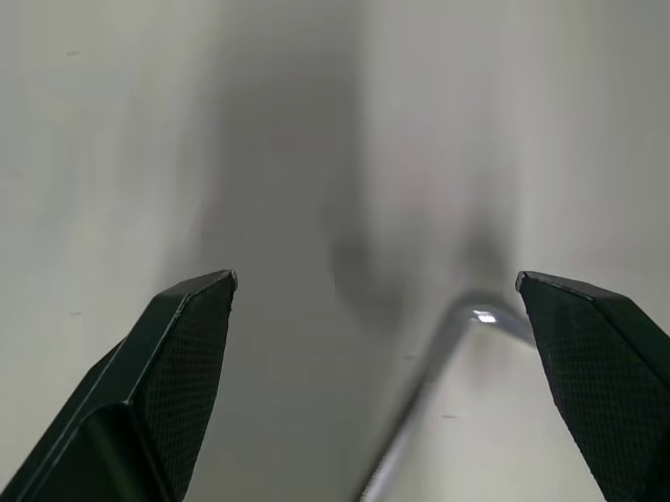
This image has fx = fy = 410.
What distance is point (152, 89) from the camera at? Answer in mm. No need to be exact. 137
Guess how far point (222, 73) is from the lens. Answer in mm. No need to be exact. 137
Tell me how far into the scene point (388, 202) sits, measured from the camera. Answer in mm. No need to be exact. 130
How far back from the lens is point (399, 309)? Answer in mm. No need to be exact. 125
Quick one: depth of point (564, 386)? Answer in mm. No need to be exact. 82
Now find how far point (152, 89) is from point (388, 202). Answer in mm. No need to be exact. 88
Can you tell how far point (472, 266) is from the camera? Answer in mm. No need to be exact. 125
